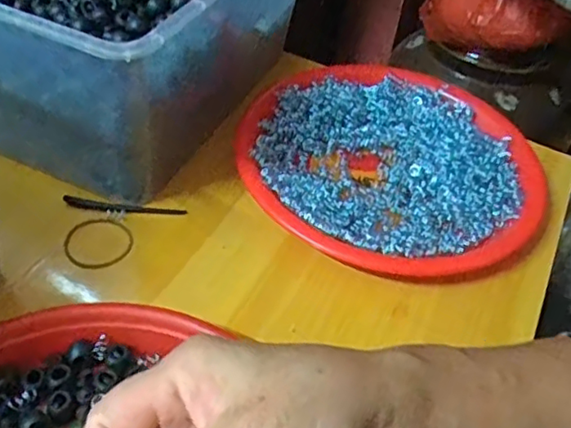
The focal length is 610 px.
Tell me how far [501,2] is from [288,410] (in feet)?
2.674

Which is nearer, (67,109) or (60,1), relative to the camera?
(67,109)

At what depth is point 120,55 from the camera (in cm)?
31.0

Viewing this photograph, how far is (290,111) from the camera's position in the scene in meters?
0.482

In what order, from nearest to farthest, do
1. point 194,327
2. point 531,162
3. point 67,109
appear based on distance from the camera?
1. point 194,327
2. point 67,109
3. point 531,162

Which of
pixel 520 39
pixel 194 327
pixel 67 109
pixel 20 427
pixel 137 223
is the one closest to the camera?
pixel 20 427

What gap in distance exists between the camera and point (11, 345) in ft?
1.066

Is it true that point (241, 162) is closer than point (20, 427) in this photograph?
No

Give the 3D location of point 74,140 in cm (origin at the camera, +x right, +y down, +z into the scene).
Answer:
(-13.7, -4.8, 39.5)

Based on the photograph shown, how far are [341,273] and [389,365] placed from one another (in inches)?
6.50

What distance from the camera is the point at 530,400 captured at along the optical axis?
257 mm

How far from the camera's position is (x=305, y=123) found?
0.480 m

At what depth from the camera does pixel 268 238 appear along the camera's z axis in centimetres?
40.1

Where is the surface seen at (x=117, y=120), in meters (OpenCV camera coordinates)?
(-0.100, -0.056, 0.360)

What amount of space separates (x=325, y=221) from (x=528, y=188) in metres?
0.163

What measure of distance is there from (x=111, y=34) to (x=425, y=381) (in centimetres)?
27.3

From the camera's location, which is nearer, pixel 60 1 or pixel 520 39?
pixel 60 1

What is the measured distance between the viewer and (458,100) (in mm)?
522

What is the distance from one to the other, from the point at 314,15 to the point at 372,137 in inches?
29.53

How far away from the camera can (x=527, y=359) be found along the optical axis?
0.279 metres

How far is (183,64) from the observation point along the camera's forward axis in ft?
1.210

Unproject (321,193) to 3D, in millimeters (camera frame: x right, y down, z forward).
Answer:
(26, -14, 431)

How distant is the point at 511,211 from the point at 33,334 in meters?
0.324
